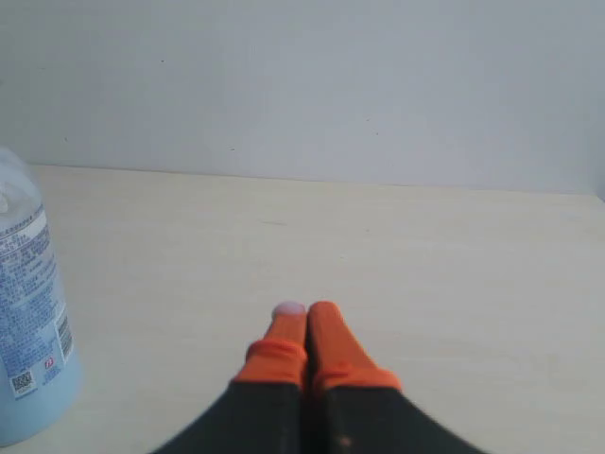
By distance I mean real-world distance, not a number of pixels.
| dist point (75, 405) to point (468, 112) | 22.0 inches. |
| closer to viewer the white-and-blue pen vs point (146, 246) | Can't see any white-and-blue pen. |
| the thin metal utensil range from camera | No thin metal utensil in this image. |
| point (365, 121) depth (from camera) | 25.4 inches. |
